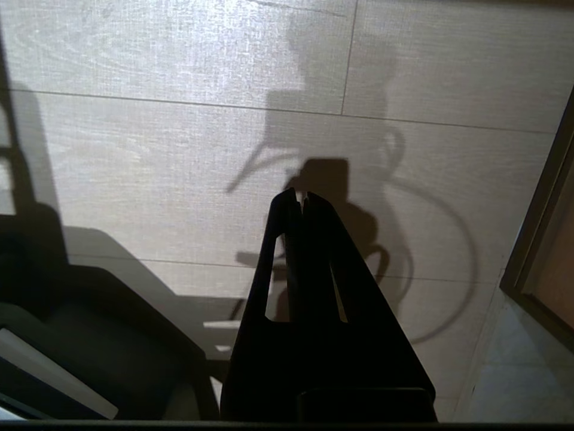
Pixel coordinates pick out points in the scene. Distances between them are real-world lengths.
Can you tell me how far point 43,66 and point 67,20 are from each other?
56mm

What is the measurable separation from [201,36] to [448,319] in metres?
0.472

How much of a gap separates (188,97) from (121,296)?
274 millimetres

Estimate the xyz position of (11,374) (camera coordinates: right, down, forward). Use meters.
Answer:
(-0.198, 0.114, 0.267)

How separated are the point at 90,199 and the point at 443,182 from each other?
42.2 cm

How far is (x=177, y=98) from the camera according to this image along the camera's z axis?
1.371ft

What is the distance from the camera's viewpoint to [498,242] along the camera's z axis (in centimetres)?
49.9

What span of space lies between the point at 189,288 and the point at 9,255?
0.208m

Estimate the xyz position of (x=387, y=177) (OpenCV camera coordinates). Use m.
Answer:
(0.117, -0.045, 0.461)

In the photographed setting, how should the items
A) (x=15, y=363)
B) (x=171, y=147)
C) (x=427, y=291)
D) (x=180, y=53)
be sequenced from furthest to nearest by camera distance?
(x=427, y=291)
(x=171, y=147)
(x=180, y=53)
(x=15, y=363)

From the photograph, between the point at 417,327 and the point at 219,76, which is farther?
the point at 417,327

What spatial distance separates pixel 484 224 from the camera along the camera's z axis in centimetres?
48.8

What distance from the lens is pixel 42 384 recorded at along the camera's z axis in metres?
0.281

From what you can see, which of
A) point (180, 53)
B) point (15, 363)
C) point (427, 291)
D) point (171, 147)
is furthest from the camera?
point (427, 291)

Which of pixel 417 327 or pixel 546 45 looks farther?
pixel 417 327

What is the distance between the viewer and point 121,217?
0.464m

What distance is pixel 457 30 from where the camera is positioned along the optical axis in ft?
1.339

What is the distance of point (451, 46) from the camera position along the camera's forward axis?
0.414 meters

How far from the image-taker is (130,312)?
51.3cm

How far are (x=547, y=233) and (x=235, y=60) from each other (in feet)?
1.333

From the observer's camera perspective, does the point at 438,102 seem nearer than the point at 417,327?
Yes

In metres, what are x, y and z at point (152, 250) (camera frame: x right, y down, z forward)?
(-0.170, 0.044, 0.481)

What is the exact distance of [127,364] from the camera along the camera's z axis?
0.389 m
